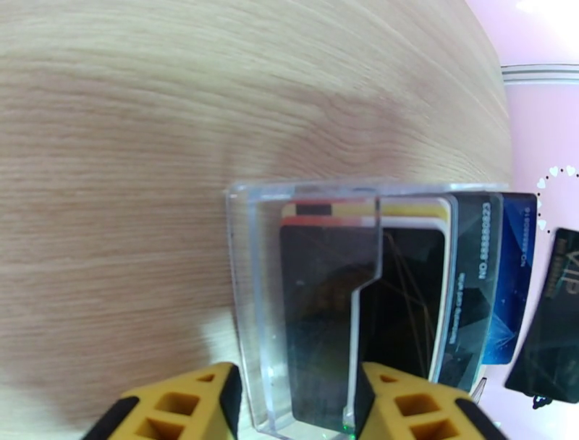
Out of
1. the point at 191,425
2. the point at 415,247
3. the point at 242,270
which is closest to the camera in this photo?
the point at 191,425

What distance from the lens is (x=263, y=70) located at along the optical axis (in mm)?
100

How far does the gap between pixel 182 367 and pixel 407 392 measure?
7.2cm

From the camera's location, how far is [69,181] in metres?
0.064

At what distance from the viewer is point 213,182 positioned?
93mm

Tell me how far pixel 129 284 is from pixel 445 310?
0.305 ft

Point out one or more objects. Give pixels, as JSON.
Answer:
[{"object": "black credit card", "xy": [554, 318]}, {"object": "clear slotted rack", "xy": [245, 289]}]

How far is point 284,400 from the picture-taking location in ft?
0.348

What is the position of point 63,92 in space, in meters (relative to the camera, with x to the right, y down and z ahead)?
(-0.063, -0.037, 0.058)

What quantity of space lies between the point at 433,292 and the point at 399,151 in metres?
0.104

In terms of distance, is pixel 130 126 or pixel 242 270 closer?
pixel 130 126

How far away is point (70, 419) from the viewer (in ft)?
0.202

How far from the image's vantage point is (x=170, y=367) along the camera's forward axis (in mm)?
87

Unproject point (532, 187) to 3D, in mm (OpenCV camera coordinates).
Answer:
(522, -83, 491)

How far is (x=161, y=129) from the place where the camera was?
0.080 m

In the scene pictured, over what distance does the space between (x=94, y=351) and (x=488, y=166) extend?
0.398 metres

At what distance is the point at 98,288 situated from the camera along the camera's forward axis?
2.82 inches

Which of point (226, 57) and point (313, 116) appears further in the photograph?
point (313, 116)
